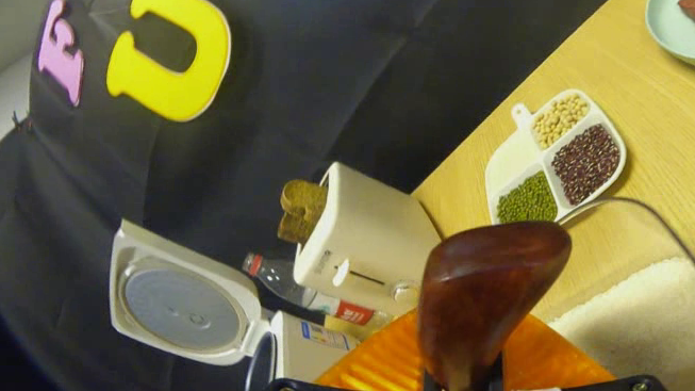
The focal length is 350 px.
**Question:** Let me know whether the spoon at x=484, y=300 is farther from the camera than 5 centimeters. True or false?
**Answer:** true

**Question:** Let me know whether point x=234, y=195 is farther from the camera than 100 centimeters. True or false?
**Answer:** false

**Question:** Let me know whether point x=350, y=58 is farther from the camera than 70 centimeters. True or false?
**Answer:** false

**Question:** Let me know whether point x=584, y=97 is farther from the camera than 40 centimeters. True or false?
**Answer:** false

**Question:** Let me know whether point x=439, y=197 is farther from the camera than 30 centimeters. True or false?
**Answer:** true

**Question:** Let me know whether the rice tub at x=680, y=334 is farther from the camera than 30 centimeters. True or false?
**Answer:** false

